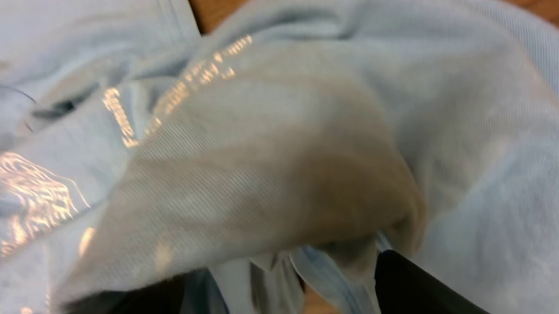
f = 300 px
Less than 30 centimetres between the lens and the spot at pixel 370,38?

Yes

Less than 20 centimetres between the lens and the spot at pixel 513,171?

Yes

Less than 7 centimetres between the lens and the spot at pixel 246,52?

No

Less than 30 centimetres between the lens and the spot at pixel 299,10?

Yes

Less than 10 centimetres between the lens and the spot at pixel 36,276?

No

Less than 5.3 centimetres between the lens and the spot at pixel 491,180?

No

